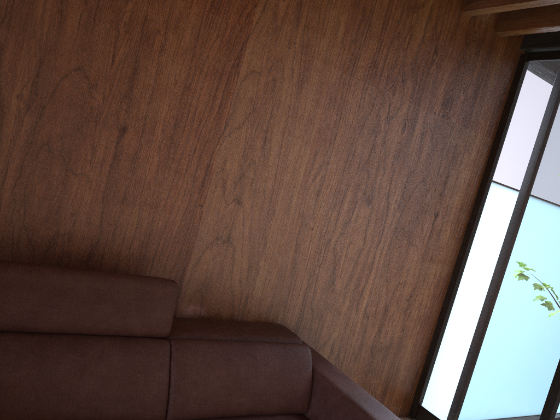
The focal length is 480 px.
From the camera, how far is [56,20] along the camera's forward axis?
1586 mm

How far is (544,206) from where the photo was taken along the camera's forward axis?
8.37 feet

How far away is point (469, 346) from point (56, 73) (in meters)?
2.47

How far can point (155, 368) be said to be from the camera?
5.52 feet

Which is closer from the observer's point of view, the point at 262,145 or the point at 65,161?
the point at 65,161

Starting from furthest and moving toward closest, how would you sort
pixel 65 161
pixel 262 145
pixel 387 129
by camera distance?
pixel 387 129, pixel 262 145, pixel 65 161

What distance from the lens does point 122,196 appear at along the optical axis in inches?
71.6

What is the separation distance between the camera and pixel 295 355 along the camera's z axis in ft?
6.68

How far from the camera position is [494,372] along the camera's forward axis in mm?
2616

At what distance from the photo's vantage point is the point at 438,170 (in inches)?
105

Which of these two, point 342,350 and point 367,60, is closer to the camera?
point 367,60

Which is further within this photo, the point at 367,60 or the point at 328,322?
the point at 328,322

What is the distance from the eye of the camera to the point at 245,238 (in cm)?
213

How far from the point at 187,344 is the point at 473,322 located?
5.70 feet

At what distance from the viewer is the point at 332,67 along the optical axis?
2171 mm

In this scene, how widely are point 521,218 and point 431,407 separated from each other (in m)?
1.23

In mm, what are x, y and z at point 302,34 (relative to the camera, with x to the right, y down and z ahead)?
(63, -756, 2060)

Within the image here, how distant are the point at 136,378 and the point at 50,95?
994 mm

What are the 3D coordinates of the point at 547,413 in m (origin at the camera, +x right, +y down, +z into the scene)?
(1.25, 0.97, 2.34)

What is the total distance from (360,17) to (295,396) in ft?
5.50

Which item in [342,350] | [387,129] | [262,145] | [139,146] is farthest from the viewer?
[342,350]

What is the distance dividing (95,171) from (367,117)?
1.27 m

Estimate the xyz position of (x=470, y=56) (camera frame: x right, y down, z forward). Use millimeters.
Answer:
(982, -843, 2607)
